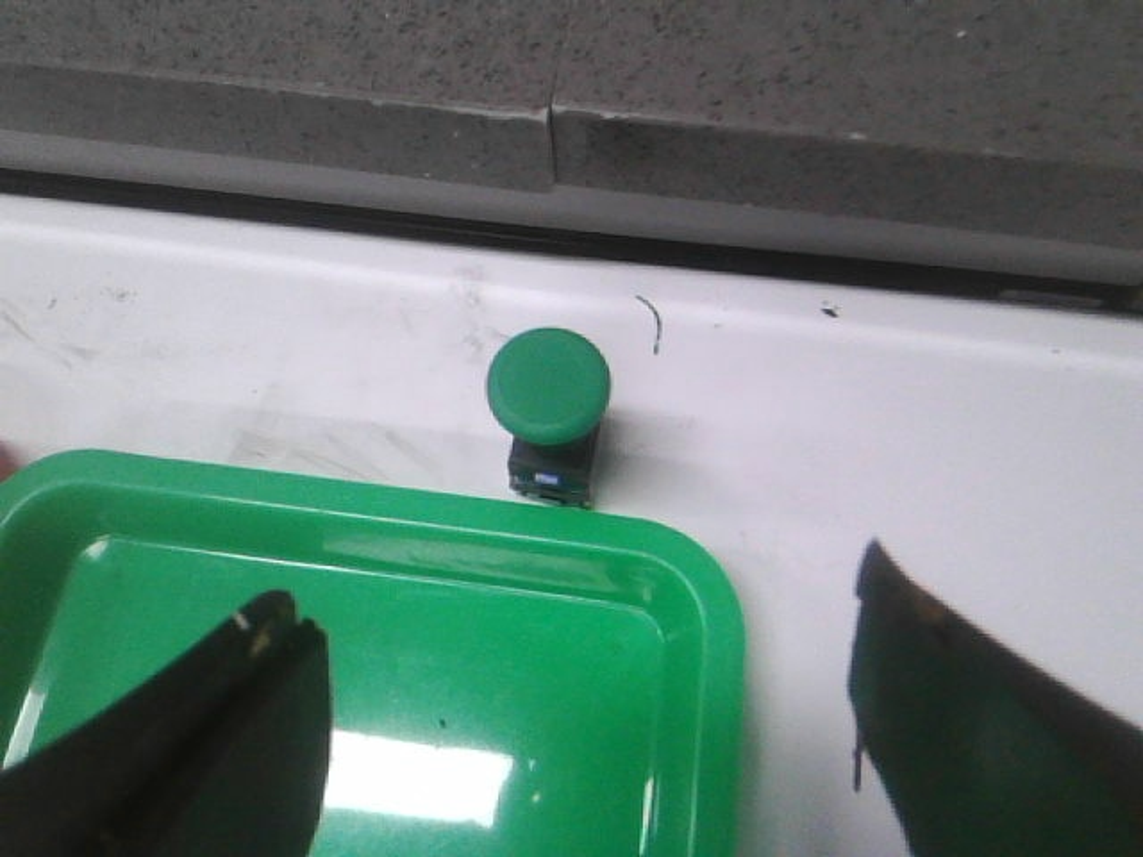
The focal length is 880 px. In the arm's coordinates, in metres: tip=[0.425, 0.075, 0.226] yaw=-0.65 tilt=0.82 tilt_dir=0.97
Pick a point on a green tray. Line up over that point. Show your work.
Green tray: at (538, 661)
Going straight down, the gripper lands at: (621, 769)
Error right in the picture ≈ -0.026 m
Error up in the picture ≈ 0.034 m
Picture right, in the arm's axes = (cos(yaw), sin(yaw)) = (cos(-0.65), sin(-0.65)) = (0.796, -0.605)
Picture up, in the arm's axes = (-sin(yaw), cos(yaw)) = (0.605, 0.796)
Move = error right × picture right + error up × picture up = -0.026 × (0.796, -0.605) + 0.034 × (0.605, 0.796) = (0.000, 0.043) m
Goal = tip + move = (0.425, 0.075) + (0.000, 0.043) = (0.425, 0.118) m
Length of the move = √(0.000² + 0.043²) = 0.043 m
Lined up before the move (within 0.02 m)? 0.043 ≥ 0.02, so no
